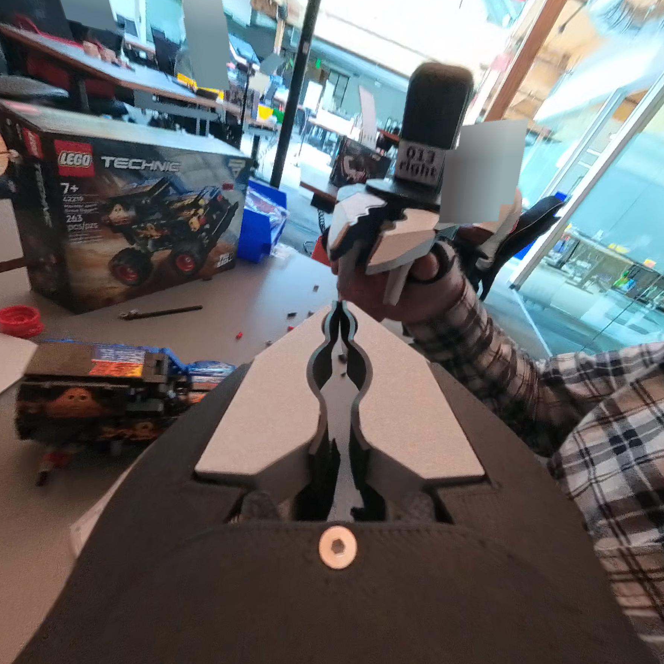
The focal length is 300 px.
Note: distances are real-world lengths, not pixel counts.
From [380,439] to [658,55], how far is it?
212.35 inches

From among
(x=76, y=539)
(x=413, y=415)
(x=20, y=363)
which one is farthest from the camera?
(x=20, y=363)

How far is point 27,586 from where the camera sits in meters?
0.186

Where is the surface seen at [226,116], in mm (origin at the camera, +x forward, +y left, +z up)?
(2671, 905, 1844)

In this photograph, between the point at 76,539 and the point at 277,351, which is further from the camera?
the point at 76,539

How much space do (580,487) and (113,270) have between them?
21.43 inches

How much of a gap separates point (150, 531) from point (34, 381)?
0.692ft

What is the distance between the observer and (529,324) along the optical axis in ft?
10.197

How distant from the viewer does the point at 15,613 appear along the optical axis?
0.578 ft

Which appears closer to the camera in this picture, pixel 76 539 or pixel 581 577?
pixel 581 577

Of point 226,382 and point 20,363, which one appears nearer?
point 226,382

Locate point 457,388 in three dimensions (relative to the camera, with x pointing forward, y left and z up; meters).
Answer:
(0.085, -0.036, -0.016)

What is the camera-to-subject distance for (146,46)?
3.529 meters

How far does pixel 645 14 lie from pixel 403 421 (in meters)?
5.341

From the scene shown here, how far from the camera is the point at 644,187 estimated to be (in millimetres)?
2566

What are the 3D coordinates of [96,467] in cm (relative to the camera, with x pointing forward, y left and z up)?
(24.6, 18.9, -11.0)

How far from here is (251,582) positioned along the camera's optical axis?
45 millimetres

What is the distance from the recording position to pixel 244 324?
453 mm

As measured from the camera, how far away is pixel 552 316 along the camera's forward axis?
11.681 feet

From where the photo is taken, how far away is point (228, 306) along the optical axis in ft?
1.559

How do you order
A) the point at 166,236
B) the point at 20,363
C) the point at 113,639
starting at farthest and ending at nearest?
the point at 166,236
the point at 20,363
the point at 113,639

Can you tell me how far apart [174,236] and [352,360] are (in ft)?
1.337

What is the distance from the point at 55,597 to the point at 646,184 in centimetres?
400.2
